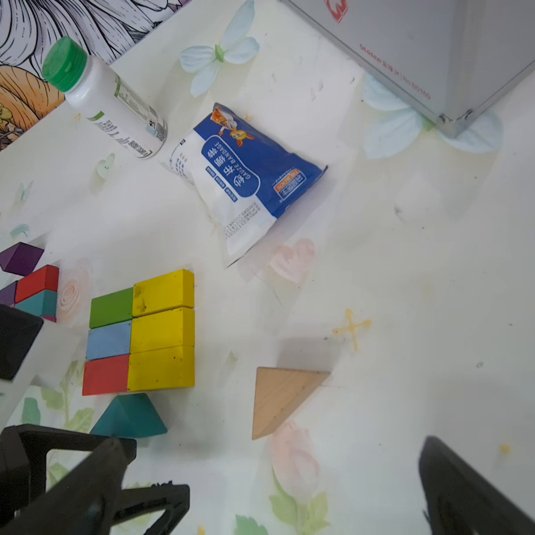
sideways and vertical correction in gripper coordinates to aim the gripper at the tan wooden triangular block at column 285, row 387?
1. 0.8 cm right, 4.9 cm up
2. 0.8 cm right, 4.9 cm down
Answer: 2
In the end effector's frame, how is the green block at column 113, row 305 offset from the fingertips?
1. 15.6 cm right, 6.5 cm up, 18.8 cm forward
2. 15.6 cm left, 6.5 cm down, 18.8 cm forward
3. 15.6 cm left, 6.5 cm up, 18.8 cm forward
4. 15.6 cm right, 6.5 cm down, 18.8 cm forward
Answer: 2
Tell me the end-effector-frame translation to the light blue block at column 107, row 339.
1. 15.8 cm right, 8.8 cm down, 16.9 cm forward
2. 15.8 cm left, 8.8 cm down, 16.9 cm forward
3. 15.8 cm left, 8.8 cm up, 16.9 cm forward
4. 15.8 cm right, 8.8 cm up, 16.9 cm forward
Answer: 2
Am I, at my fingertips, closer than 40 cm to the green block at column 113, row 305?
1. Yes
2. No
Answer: 1
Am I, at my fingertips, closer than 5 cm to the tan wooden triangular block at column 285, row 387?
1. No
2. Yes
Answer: 1
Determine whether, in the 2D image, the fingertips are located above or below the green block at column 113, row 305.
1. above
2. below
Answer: 2
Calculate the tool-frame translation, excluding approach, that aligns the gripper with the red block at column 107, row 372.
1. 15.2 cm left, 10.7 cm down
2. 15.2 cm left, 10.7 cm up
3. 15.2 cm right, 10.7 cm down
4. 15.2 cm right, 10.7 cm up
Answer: 1
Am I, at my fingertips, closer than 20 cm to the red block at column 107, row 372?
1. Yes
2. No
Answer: 2
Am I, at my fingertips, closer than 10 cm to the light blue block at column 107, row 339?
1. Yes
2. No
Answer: 2
